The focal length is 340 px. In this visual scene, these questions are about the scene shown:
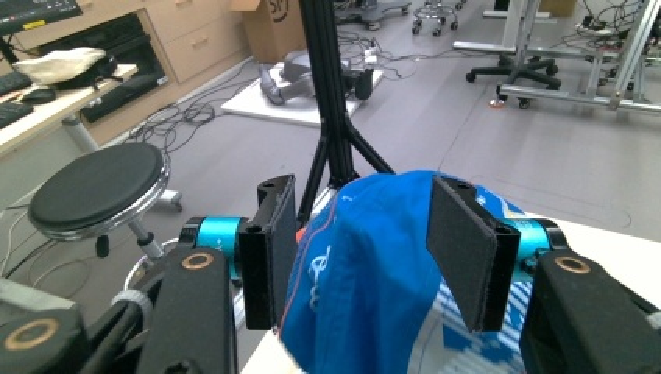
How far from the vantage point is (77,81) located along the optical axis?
3.614ft

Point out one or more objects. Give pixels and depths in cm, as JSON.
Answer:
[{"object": "round stool", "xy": [97, 187], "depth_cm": 80.1}, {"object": "cap", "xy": [367, 304], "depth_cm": 15.6}]

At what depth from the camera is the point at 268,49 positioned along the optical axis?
258.2 cm

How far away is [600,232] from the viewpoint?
45.6 centimetres

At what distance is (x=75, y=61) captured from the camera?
108.6 cm

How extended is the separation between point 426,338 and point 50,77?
1345mm

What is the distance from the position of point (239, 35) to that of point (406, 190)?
9.642 feet

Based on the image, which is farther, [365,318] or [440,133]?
[440,133]

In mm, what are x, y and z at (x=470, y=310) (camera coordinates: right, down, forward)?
(33, 30, 81)

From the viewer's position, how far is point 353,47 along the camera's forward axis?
2.706 metres

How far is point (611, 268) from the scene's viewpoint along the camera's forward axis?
41.5 centimetres

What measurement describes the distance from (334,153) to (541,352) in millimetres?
1287

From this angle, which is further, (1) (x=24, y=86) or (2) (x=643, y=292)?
(1) (x=24, y=86)

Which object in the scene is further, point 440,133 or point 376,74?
point 376,74

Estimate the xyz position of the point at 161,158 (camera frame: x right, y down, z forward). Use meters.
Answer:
(-0.440, -0.074, 0.877)

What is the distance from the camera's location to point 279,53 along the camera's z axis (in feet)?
8.455

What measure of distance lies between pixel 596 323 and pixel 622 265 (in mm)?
491

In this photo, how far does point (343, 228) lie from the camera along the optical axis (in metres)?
0.167
